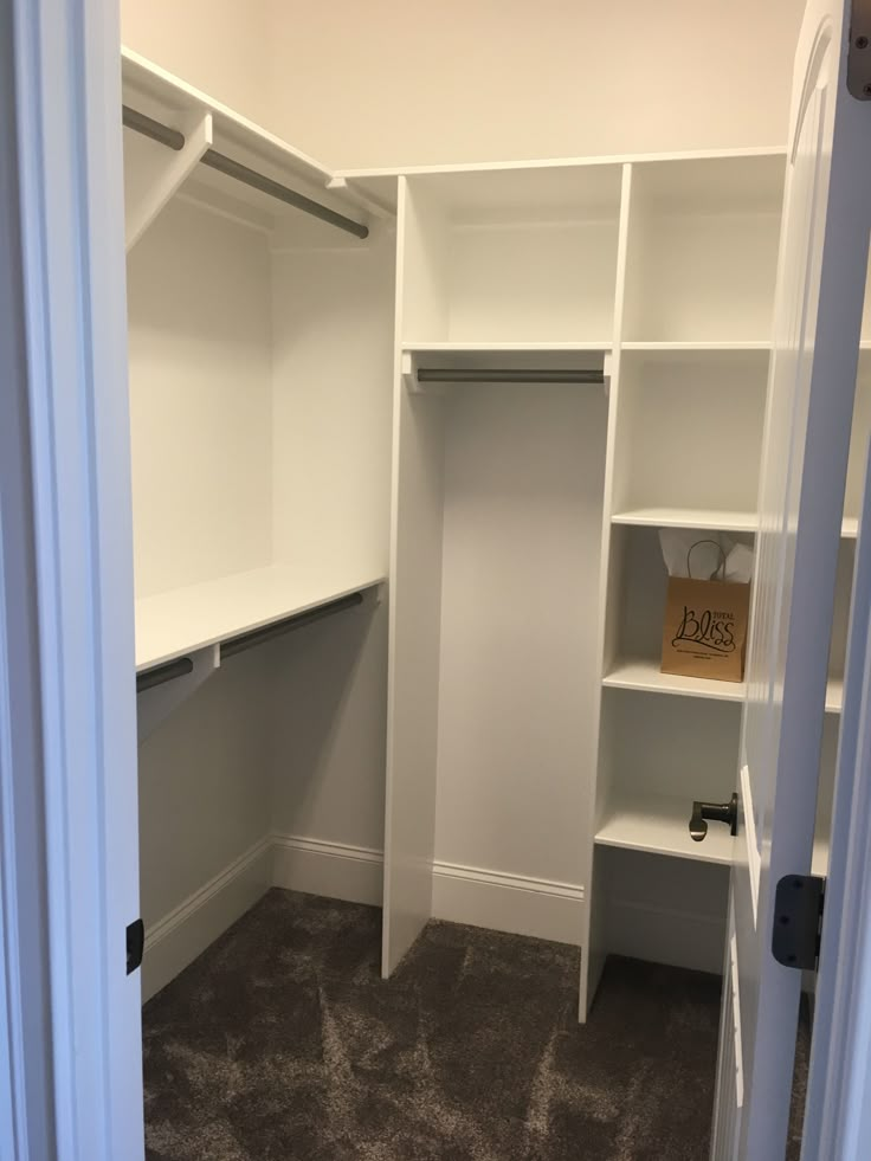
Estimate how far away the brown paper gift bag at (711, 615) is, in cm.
244.5
